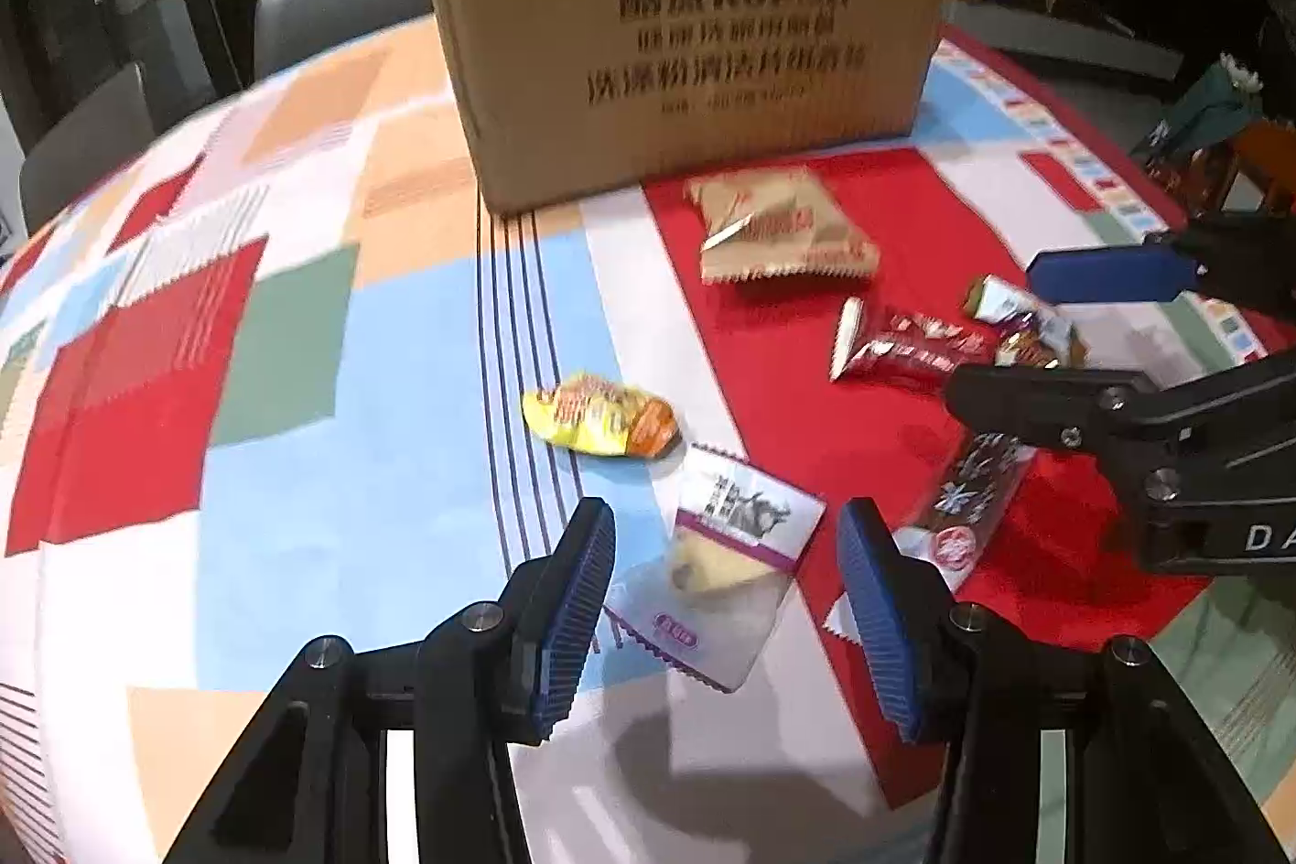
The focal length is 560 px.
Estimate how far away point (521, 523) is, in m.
0.157
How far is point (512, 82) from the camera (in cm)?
18.5
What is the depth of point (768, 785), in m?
0.116
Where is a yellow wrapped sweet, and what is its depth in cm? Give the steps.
Pixel: (600, 413)
Endpoints: (521, 402), (679, 430)
Apparent size = √((679 − 521)² + (430 − 402)²) = 160 px
Real size ≈ 4.8 cm
Depth = focal length × real size ÷ apparent size = 560 × 4.8 ÷ 160 = 16.8 cm
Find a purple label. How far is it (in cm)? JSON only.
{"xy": [722, 569], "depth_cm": 14.1}
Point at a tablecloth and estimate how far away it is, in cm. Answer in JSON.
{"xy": [303, 460], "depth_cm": 16.2}
